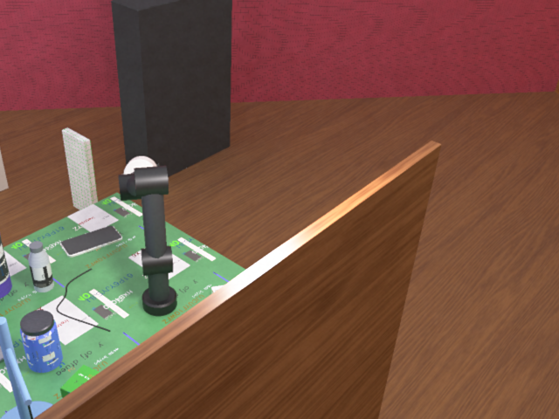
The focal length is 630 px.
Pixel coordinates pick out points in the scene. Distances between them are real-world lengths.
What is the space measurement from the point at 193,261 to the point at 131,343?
1.026 feet

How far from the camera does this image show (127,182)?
4.687 ft

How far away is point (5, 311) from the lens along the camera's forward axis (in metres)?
1.455

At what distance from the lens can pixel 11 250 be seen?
5.371 feet

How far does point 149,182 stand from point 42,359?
421mm

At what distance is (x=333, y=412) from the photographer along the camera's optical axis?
125.1 centimetres

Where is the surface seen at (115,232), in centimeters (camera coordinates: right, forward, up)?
(-44.5, 171.1, -6.3)

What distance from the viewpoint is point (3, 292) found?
1487 mm

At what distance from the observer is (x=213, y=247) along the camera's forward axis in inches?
115.93

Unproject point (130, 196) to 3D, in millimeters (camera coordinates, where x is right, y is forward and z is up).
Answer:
(-343, 1447, 29)

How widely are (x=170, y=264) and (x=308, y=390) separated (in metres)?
0.465

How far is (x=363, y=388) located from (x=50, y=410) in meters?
0.862

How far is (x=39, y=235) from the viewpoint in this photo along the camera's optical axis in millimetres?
1695

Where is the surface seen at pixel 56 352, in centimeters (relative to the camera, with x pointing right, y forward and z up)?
(-46.2, 130.2, -29.6)

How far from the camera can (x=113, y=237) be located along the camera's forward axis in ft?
5.549

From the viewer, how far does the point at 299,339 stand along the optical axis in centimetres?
97.3
